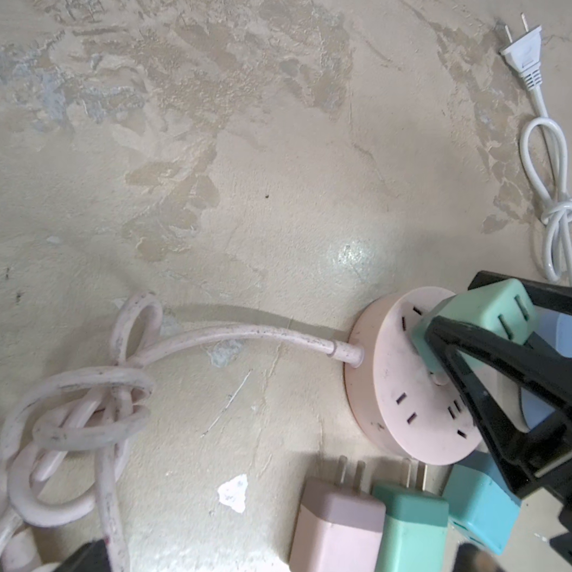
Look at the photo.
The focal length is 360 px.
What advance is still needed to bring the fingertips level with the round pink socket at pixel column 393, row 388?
Around 0.104 m forward.
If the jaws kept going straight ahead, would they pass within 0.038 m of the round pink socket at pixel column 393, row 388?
No
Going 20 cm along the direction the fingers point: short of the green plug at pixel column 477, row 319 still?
No
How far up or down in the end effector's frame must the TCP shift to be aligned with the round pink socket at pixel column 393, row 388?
Shift 0.039 m down.
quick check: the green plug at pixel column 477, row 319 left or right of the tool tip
For the green plug at pixel column 477, row 319, it's right.
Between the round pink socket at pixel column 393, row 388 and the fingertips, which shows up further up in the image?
In the image, the round pink socket at pixel column 393, row 388 appears further up.
